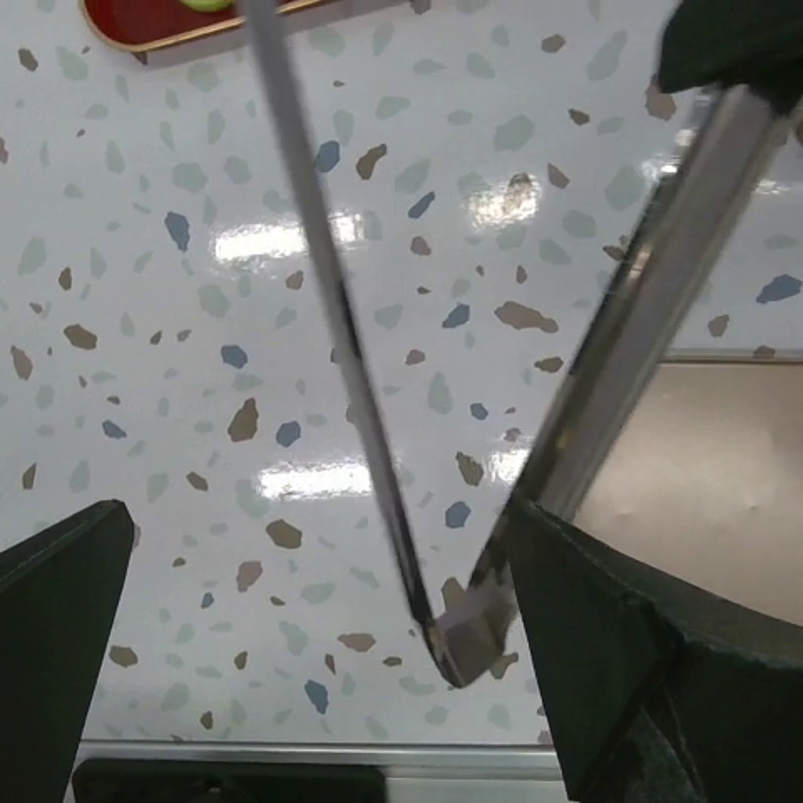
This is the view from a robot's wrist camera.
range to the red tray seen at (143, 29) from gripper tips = 0.303 meters
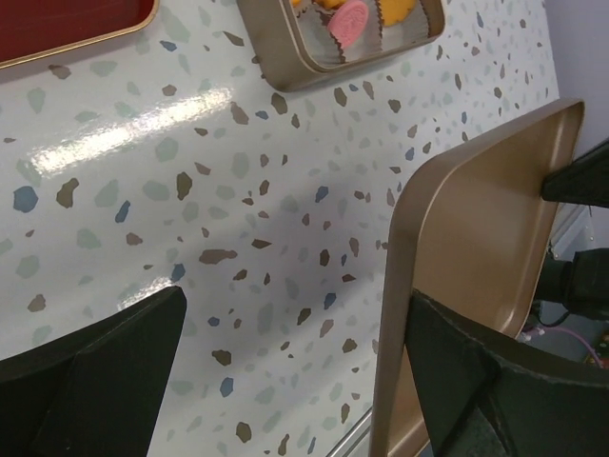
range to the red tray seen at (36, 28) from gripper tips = 0.224 meters
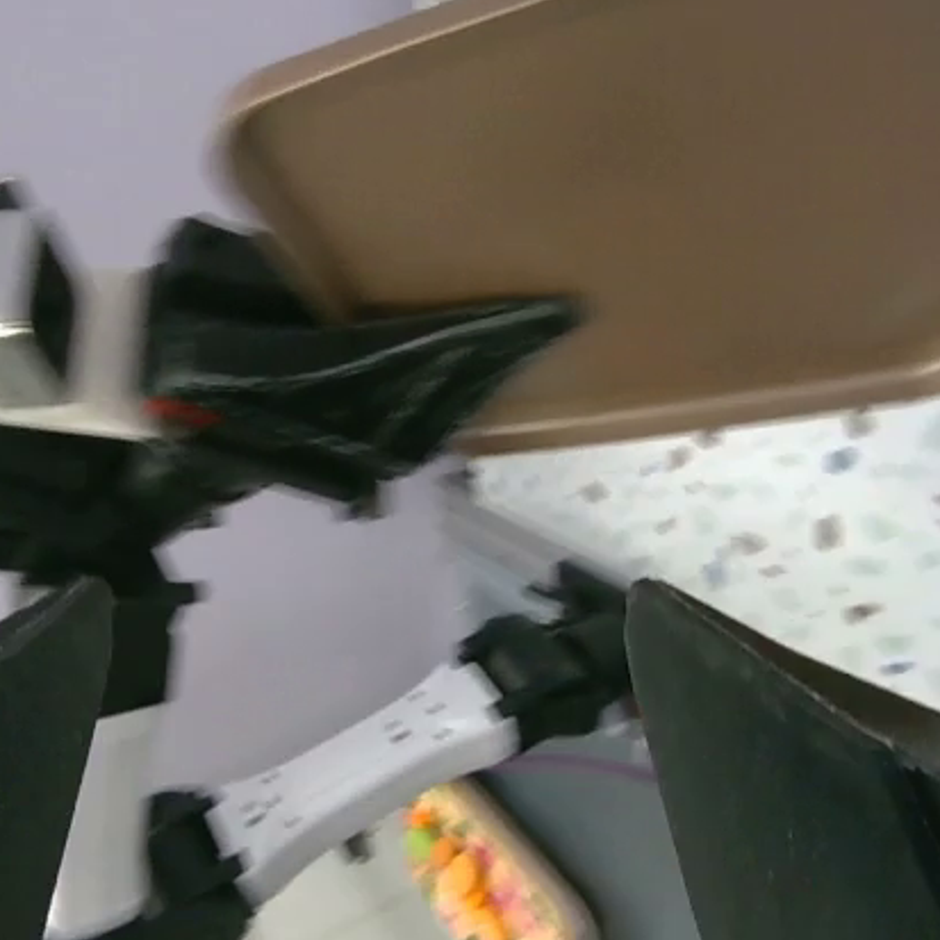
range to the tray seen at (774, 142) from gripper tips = 0.142 meters
